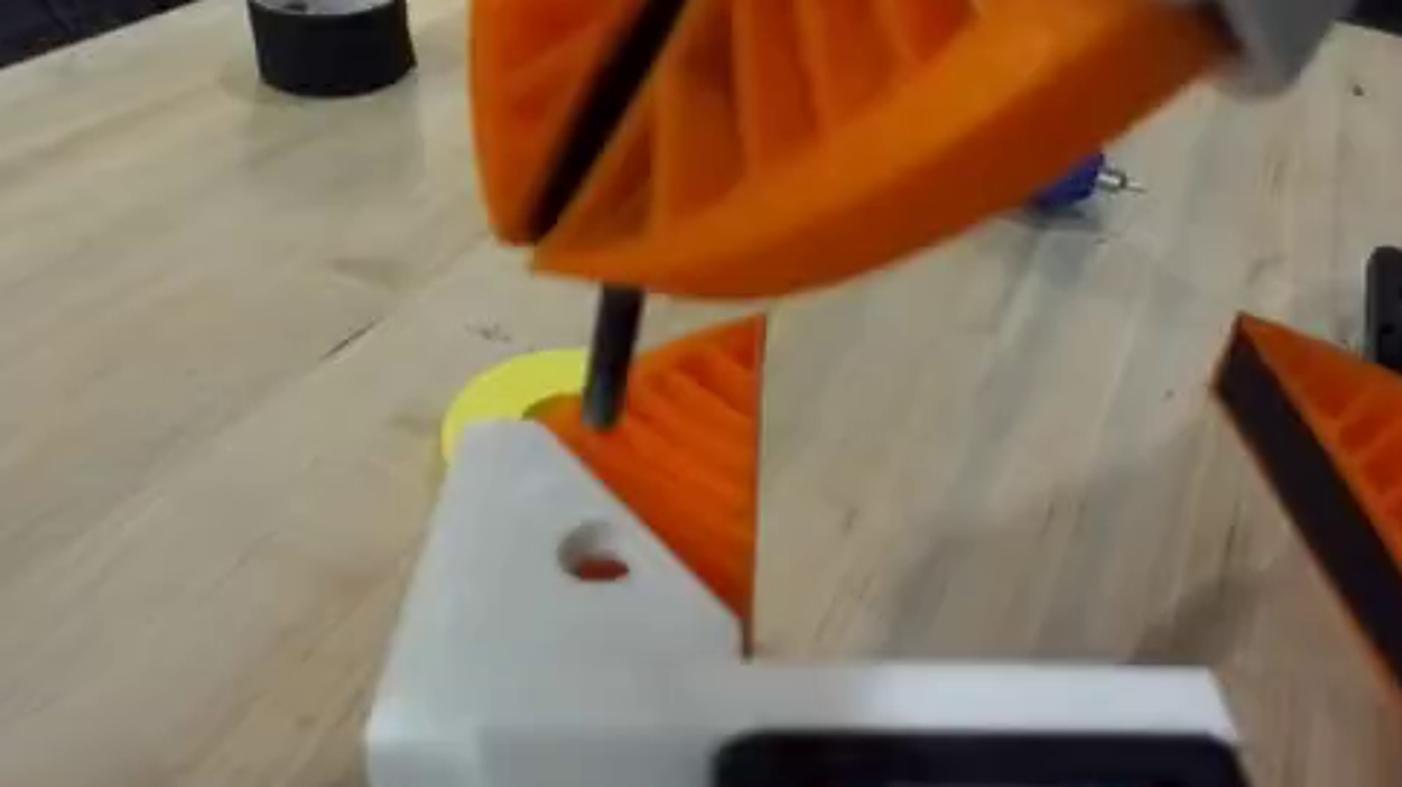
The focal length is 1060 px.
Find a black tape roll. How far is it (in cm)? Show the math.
Position in the image: (332, 24)
Opposite edges: (253, 38), (406, 19)
Span in pixels = √((406 - 253)² + (38 - 19)²) = 154 px
Physical span ≈ 8.0 cm
Distance = focal length × physical span / span in pixels = 1060 × 8.0 / 154 = 55.1 cm
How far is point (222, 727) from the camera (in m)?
0.288
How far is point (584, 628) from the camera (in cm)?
11.5
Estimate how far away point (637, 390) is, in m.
0.154
